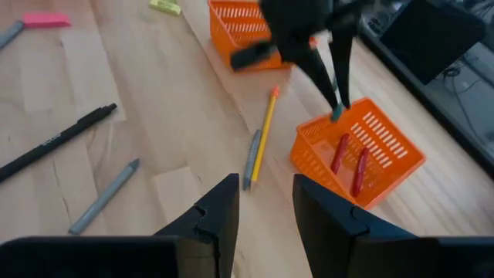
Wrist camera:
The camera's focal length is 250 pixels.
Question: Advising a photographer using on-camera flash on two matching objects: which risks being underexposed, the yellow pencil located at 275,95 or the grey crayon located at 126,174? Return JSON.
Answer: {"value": "the yellow pencil"}

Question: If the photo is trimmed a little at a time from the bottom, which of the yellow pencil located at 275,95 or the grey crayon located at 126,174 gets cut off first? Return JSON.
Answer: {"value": "the grey crayon"}

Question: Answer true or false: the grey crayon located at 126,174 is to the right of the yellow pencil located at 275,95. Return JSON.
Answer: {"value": "false"}

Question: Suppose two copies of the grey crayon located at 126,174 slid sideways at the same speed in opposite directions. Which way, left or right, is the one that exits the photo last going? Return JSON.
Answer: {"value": "right"}

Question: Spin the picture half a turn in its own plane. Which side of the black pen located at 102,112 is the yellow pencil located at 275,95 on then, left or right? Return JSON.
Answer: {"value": "left"}

